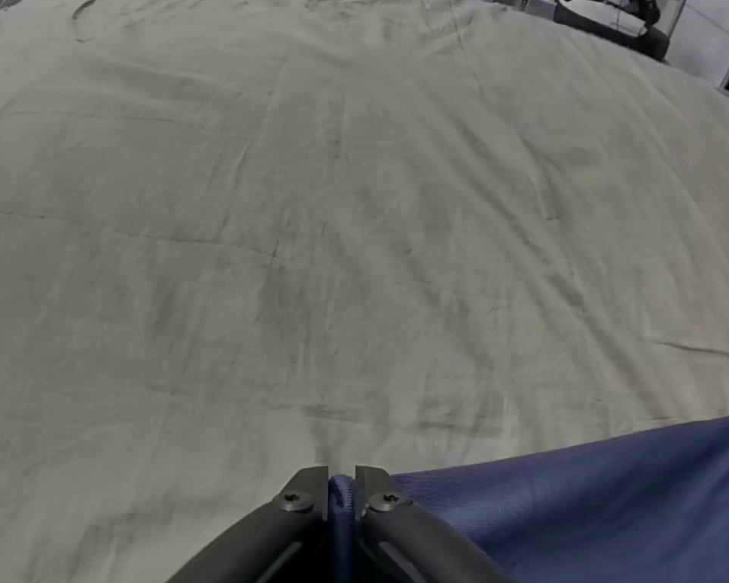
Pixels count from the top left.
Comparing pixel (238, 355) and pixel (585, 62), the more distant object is pixel (585, 62).
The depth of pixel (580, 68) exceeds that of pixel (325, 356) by 33.6 cm.
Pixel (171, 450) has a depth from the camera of 15.6 cm.
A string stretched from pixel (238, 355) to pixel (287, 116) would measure 20.7 cm.
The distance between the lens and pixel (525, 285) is 23.7 cm.
